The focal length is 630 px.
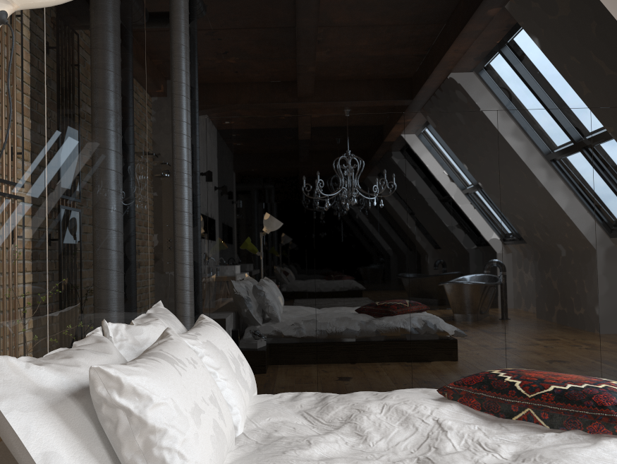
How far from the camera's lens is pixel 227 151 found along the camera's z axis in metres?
4.43

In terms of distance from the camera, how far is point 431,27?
177 inches

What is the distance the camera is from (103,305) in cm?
267

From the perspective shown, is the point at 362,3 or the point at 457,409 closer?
the point at 457,409

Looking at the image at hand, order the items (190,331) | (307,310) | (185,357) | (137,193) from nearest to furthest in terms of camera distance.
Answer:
(185,357), (190,331), (137,193), (307,310)

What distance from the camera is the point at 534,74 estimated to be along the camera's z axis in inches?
177

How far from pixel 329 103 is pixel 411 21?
0.83 m

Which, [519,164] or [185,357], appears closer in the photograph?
[185,357]

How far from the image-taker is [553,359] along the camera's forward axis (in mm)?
4400

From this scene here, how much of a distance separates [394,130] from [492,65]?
0.84m

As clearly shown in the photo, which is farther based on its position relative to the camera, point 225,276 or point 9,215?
point 225,276

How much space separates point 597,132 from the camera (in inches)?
176

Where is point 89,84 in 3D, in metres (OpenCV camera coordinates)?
(-0.90, -0.61, 2.57)

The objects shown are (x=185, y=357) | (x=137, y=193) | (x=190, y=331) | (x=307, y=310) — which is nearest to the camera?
(x=185, y=357)

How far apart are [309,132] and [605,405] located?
288 centimetres

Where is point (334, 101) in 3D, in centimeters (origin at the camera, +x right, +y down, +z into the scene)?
(19, -93, 446)

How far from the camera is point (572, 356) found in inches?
173

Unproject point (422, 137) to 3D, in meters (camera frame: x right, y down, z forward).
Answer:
(0.80, -0.67, 4.45)

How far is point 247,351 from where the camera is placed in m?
4.38

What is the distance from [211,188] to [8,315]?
2.68 metres

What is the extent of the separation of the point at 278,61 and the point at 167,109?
862mm

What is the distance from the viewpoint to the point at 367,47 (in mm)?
4477

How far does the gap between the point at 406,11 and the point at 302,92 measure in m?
0.94
